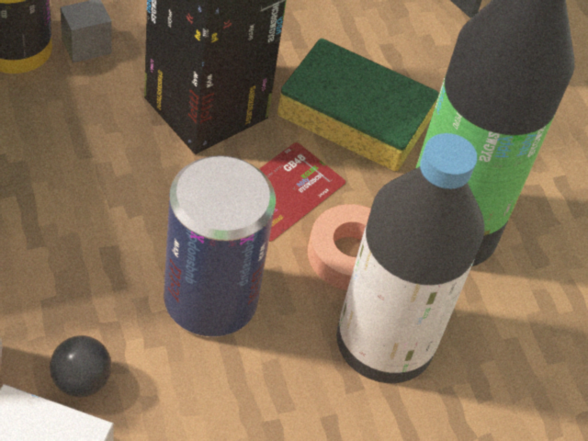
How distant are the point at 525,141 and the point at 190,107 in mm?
254

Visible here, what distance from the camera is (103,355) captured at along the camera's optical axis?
75.6cm

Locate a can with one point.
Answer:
(217, 244)

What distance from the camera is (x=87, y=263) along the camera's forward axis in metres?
0.837

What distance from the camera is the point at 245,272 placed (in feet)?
2.479

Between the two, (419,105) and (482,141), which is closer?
(482,141)

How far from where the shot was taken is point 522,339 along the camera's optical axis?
0.843 meters

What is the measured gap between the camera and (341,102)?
91.6cm

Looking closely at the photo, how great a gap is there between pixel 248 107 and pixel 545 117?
0.821ft

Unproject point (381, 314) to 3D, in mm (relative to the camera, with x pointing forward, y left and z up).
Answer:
(748, -55, -59)

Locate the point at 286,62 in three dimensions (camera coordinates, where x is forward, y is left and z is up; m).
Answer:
(0.980, 0.006, 0.131)

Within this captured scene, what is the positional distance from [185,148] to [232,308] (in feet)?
0.576

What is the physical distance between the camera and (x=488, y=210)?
0.819m

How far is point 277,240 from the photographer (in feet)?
2.851

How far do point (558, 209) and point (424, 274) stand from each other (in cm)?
25.4

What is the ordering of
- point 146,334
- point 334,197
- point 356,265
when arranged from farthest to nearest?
point 334,197 > point 146,334 > point 356,265

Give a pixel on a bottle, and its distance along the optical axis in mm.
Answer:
(412, 265), 698 mm

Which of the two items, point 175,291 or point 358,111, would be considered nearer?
point 175,291

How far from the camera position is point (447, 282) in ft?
2.346
